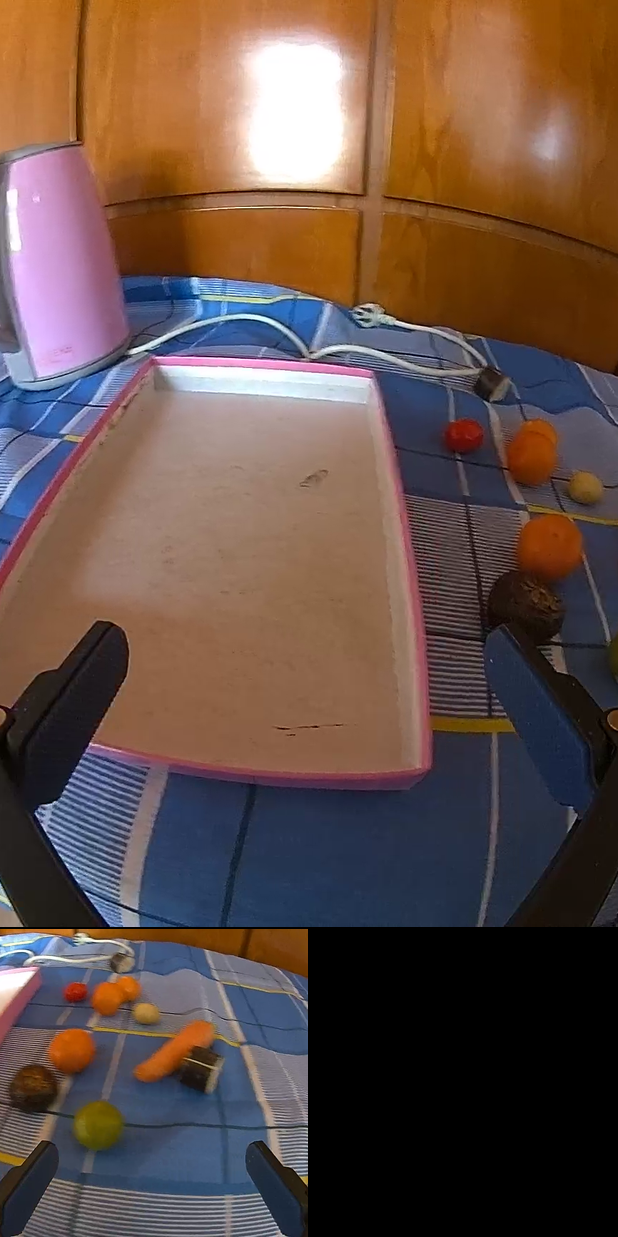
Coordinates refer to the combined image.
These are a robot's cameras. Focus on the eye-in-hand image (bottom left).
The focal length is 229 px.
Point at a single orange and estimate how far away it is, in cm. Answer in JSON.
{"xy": [71, 1050], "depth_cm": 17.9}
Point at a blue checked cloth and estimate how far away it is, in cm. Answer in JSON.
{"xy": [193, 1205], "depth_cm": 12.7}
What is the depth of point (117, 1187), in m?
0.132
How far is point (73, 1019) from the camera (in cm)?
25.3
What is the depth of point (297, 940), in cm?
39.6
